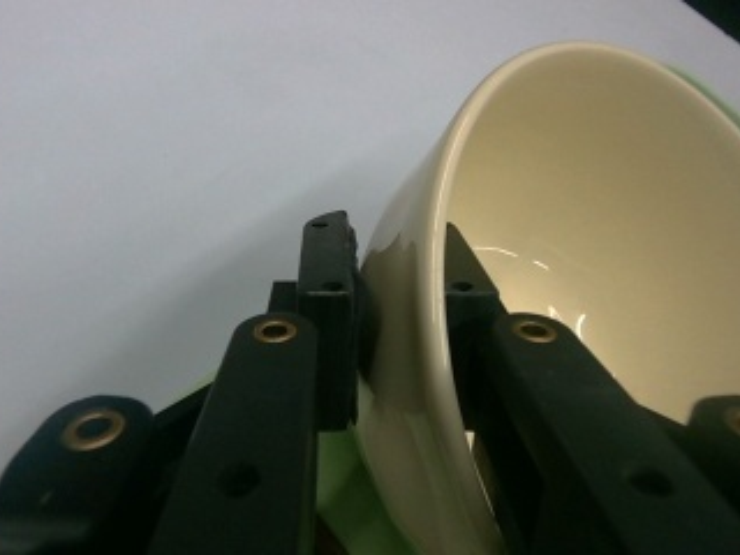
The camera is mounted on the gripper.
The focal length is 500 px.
(1) please estimate depth for the bowl at (595,232)
[a] 7.0 in
[b] 10.1 in
Solution: [a]
(2) Between the spot at pixel (459,486) and the spot at pixel (12,156), which is nearer the lens?
[a] the spot at pixel (459,486)
[b] the spot at pixel (12,156)
Solution: [a]
(3) Depth comparison between the spot at pixel (456,107) and the spot at pixel (304,132): which is farther?
[a] the spot at pixel (304,132)
[b] the spot at pixel (456,107)
Solution: [b]
(4) Depth estimate for the spot at pixel (639,364), please.
[a] 15.0 in
[b] 7.0 in
[c] 32.4 in
[d] 3.2 in
Solution: [b]
(5) From where the camera sits, does the spot at pixel (660,253) lie nearer than the spot at pixel (172,216)?
[a] No
[b] Yes
Solution: [a]
(6) What is the true 3D distance from the spot at pixel (12,156) to the bowl at (595,232)?
[a] 14.5 in
[b] 28.5 in
[c] 7.4 in
Solution: [c]
